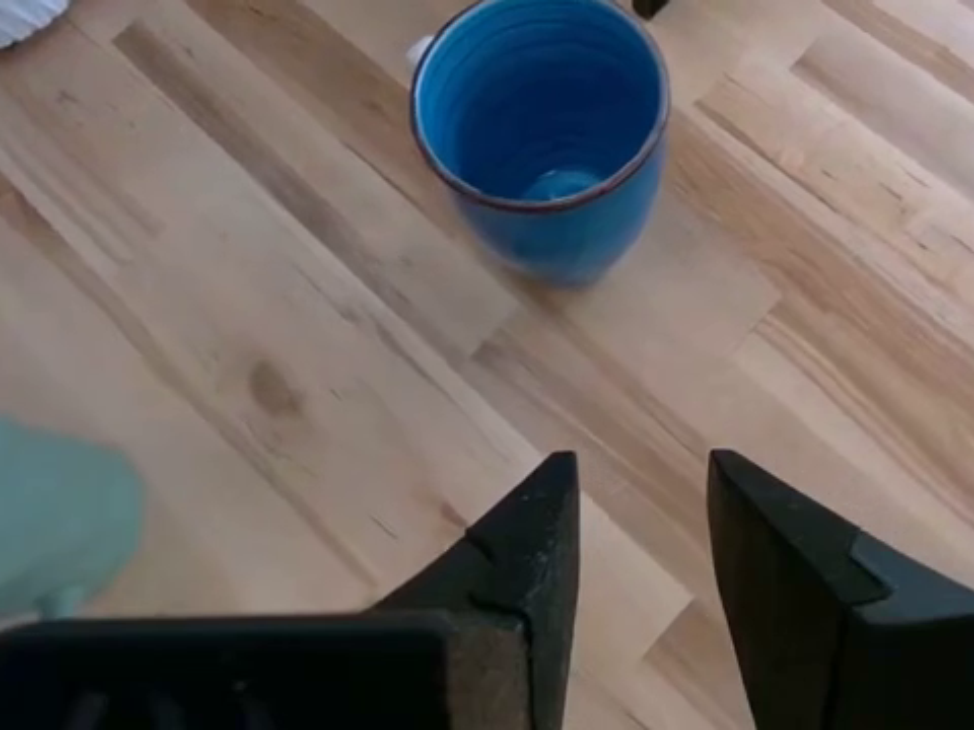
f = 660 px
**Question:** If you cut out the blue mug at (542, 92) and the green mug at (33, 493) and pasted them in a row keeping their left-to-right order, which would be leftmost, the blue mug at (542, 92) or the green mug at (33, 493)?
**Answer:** the green mug

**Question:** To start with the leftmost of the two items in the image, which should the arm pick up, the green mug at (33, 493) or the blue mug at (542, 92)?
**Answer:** the green mug

